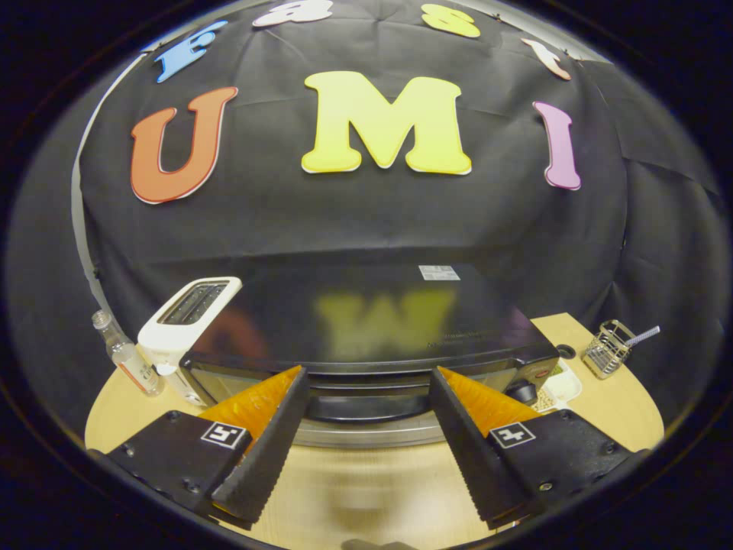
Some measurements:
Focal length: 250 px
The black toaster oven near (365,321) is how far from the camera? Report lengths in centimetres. About 21.1 cm
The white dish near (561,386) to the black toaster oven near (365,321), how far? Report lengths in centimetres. About 37.6 cm
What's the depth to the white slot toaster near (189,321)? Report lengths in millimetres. About 245 mm
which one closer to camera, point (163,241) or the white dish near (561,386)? The white dish near (561,386)
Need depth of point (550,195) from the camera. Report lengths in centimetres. About 45.9 cm
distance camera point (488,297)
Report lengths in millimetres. About 245 mm
